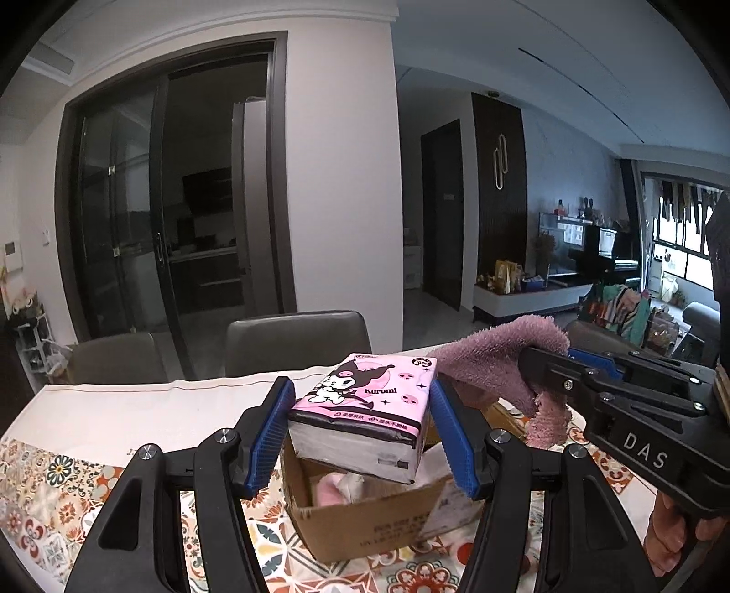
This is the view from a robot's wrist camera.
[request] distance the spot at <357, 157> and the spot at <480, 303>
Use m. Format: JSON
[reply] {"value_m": 1.774}
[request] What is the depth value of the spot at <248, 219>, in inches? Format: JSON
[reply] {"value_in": 54.9}
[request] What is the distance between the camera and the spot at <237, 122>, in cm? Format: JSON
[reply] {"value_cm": 123.3}
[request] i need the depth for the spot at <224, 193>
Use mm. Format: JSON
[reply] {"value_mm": 2880}
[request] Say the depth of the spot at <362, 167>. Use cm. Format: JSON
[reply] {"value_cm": 126.8}
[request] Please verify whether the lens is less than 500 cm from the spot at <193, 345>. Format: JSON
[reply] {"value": true}
